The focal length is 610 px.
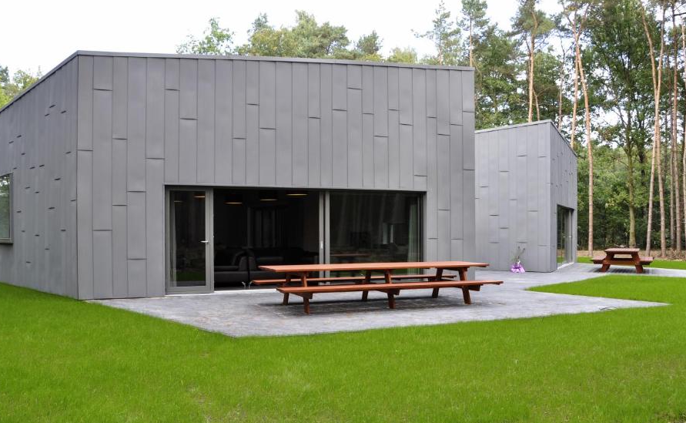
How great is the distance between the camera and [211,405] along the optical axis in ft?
13.2

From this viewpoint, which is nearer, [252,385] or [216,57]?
[252,385]

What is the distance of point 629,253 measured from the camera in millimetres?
17228

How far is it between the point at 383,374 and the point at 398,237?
751 cm

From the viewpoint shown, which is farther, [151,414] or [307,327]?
[307,327]

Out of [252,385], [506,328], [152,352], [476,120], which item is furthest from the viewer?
[476,120]

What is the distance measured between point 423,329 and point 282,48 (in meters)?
30.2

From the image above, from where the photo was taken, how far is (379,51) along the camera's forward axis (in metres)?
38.4

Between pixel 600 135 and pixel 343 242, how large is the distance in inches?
942

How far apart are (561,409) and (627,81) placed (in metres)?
28.6

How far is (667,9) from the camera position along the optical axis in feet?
81.3

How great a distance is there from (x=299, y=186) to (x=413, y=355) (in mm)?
6479

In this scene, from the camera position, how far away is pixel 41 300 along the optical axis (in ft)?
33.1

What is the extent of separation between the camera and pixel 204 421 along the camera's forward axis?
12.1 ft

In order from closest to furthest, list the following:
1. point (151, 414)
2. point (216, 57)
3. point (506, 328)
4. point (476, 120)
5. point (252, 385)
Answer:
point (151, 414) < point (252, 385) < point (506, 328) < point (216, 57) < point (476, 120)

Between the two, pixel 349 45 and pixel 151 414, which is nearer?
pixel 151 414

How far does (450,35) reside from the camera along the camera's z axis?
110 feet

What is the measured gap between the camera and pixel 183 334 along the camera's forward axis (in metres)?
6.67

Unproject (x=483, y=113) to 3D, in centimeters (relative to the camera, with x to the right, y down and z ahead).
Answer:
(756, -528, 3296)

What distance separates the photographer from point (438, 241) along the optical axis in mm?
12314

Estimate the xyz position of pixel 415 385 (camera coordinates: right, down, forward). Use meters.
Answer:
(0.53, 1.28, 4.49)

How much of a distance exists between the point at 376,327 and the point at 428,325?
0.62m

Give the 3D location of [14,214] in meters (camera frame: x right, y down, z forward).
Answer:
(-7.25, 0.07, 13.52)
